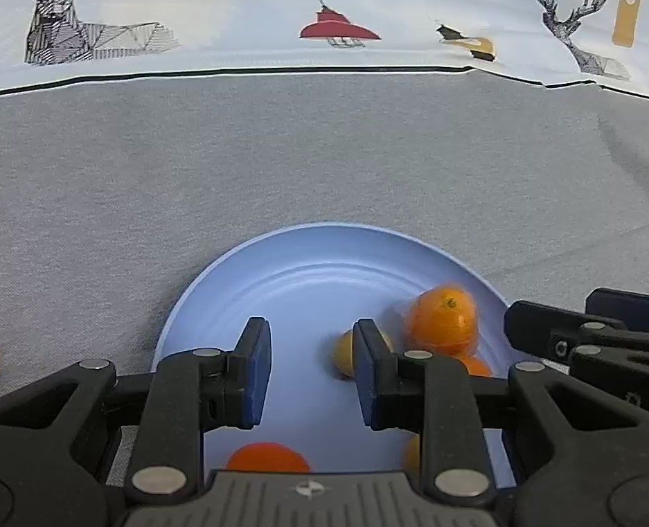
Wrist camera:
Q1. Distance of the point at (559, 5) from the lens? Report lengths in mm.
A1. 580 millimeters

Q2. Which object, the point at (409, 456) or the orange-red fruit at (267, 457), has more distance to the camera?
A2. the point at (409, 456)

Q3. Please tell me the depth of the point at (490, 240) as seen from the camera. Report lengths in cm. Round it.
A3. 34 centimeters

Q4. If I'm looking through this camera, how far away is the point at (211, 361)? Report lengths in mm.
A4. 109 millimeters

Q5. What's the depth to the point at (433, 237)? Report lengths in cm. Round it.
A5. 32 centimeters

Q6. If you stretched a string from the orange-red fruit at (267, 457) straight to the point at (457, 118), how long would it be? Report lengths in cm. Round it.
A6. 32 centimeters

